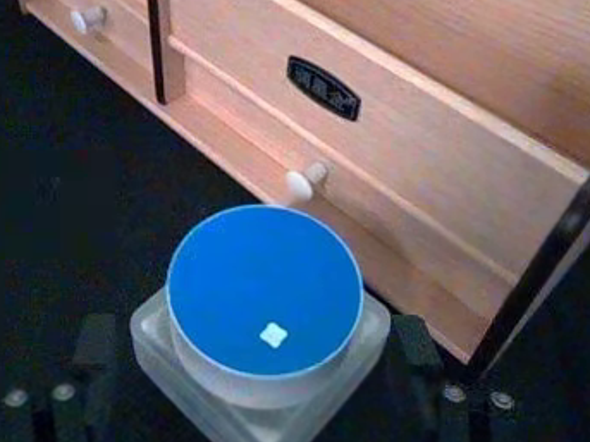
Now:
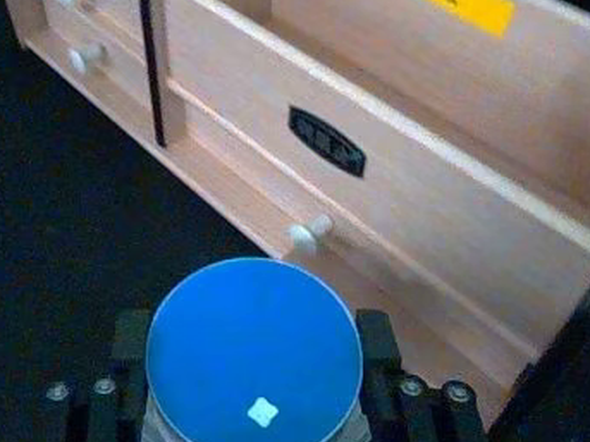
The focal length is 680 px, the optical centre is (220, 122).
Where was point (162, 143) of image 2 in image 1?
[162, 101]
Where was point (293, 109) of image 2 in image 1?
[292, 58]
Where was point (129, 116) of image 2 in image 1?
[130, 75]
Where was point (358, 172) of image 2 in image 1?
[353, 116]
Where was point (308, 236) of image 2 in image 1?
[304, 183]
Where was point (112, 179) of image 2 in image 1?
[115, 134]
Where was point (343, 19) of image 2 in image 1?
out of view
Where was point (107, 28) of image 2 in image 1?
out of view
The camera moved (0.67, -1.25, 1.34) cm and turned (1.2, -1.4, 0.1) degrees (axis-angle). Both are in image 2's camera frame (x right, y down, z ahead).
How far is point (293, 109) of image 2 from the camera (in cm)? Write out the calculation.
Match in image 1: (292, 58)
Lens distortion: small
With the camera's turn undone = (292, 58) rotated by (-1.2, 1.4, -0.1) degrees = (309, 72)
Disparity in y = 72 - 109 = -37 px
Pixels from centre = 72 - 122 = -50 px
Depth = (focal length × move down - pixels from centre × move ahead) / disparity = (680 × (-1.25) - (-50) × 1.34) / (-37) = (-850 - (-67)) / (-37) = -783 / (-37) = 21.2 cm
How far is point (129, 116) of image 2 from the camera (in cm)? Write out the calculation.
Match in image 1: (130, 75)
Lens distortion: small
With the camera's turn undone = (130, 75) rotated by (-1.2, 1.4, -0.1) degrees = (147, 90)
Disparity in y = 90 - 116 = -26 px
Pixels from centre = 90 - 122 = -32 px
Depth = (focal length × move down - pixels from centre × move ahead) / disparity = (680 × (-1.25) - (-32) × 1.34) / (-26) = (-850 - (-42.88)) / (-26) = -807.12 / (-26) = 31.0 cm
